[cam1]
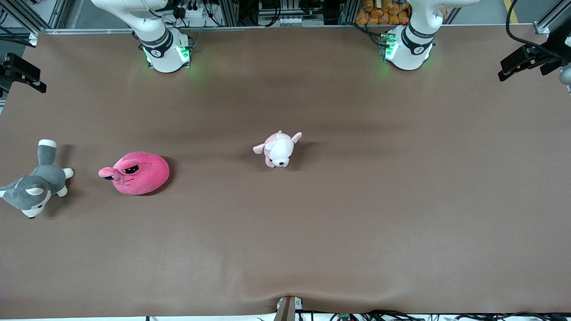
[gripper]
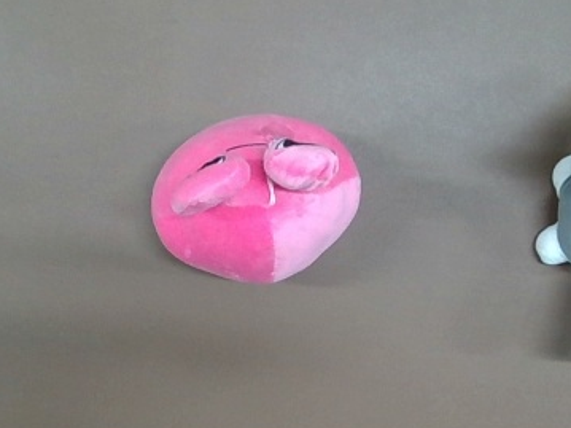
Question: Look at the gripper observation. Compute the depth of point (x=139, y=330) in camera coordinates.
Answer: around 25.7 in

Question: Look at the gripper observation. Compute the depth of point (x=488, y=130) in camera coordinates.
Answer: around 24.6 in

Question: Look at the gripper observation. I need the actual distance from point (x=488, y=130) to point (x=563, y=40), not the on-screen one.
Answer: around 4.4 in

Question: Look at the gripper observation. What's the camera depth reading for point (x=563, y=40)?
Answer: around 24.2 in

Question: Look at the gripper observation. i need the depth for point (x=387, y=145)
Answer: around 24.8 in

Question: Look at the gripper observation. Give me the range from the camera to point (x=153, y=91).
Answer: around 24.9 in

